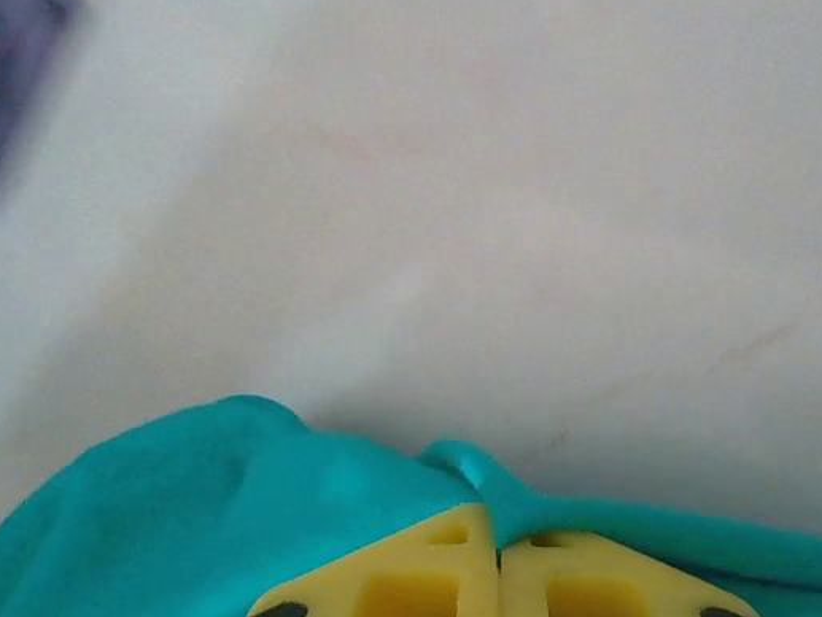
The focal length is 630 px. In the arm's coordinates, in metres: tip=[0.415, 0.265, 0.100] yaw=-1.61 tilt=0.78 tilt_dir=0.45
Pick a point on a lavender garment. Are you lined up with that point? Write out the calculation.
Lavender garment: pixel (32, 2)
Spot straight below the gripper: (630, 497)
Offset right in the picture ≈ -0.290 m
Offset up in the picture ≈ 0.229 m
Picture right, in the arm's axes = (cos(yaw), sin(yaw)) = (cos(-1.61), sin(-1.61)) = (-0.039, -0.999)
Picture up, in the arm's axes = (-sin(yaw), cos(yaw)) = (0.999, -0.039)
Move = offset right × picture right + offset up × picture up = -0.290 × (-0.039, -0.999) + 0.229 × (0.999, -0.039) = (0.240, 0.281) m
New position = tip + move = (0.415, 0.265) + (0.240, 0.281) = (0.655, 0.546) m
Length of the move = √(0.240² + 0.281²) = 0.370 m
Lined up (within 0.02 m)? 0.370 ≥ 0.02, so no
